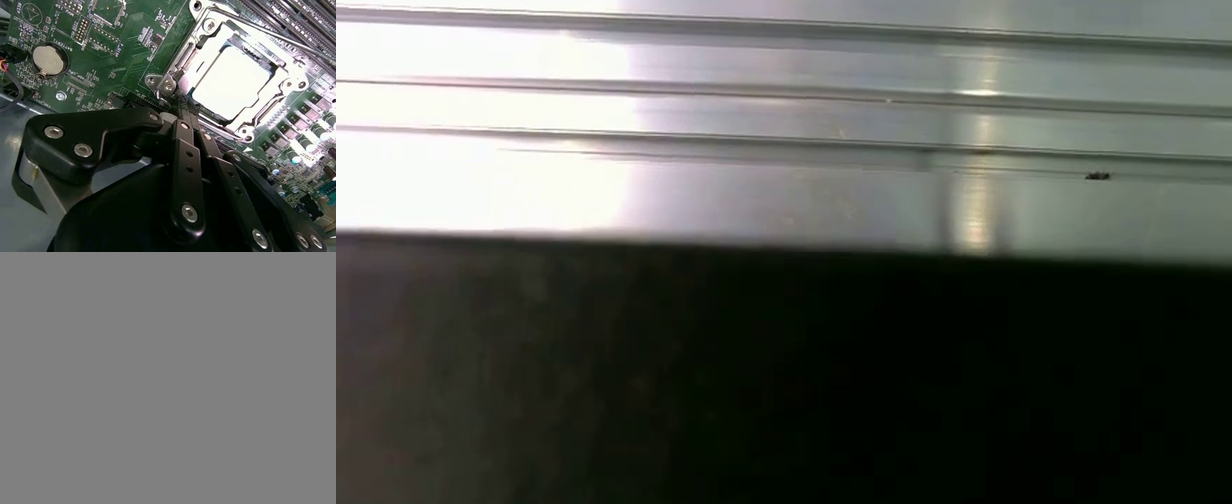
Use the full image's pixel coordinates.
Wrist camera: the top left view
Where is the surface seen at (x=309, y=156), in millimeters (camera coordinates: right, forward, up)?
(127, 184, -28)

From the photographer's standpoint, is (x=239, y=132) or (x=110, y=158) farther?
(x=239, y=132)

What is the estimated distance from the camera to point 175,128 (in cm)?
11.0

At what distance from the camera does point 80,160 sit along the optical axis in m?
0.07

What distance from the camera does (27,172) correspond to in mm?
73

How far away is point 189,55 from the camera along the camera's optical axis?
0.442ft

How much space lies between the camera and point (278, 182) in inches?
7.92

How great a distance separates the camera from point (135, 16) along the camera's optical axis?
5.08 inches

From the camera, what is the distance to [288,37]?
132mm

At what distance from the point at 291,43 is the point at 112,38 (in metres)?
0.12

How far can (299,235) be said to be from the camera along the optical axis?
76mm

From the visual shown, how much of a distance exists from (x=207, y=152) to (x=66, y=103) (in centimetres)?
11.7

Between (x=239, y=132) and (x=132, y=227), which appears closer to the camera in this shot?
(x=132, y=227)

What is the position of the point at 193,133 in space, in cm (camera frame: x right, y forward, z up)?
(1.4, 11.4, -0.4)

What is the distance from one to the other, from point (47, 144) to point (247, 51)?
0.414 feet

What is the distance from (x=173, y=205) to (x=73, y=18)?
0.13m

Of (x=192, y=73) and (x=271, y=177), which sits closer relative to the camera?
(x=192, y=73)
